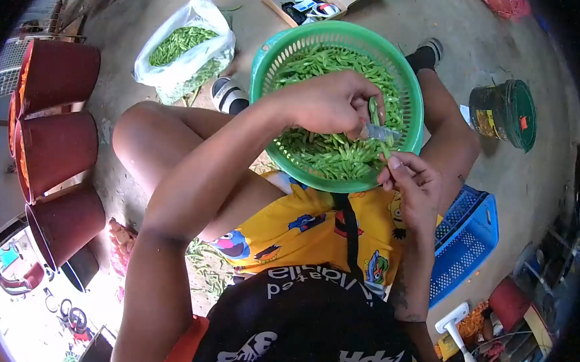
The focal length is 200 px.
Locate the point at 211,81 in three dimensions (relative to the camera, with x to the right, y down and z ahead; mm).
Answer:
(-295, -389, 677)

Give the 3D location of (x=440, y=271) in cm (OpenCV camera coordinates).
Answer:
(73.4, 41.8, 70.7)

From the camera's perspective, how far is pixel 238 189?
0.346 metres

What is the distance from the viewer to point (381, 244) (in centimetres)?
35.3

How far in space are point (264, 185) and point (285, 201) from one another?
0.051 meters

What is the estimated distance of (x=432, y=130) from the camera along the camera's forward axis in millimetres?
421

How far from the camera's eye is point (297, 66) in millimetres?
362

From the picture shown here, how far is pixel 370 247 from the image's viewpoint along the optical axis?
0.349m

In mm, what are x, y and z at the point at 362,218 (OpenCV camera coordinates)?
(153, 77, 402)

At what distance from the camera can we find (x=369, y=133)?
257 millimetres

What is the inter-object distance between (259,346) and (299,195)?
32.1 centimetres

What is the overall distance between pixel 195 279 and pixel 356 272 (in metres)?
1.010

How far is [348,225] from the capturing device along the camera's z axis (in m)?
0.370

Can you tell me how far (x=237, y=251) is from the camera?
34.1 cm

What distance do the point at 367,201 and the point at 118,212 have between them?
48.85 inches

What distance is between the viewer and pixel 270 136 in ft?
0.747

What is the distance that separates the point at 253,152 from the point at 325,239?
0.213m
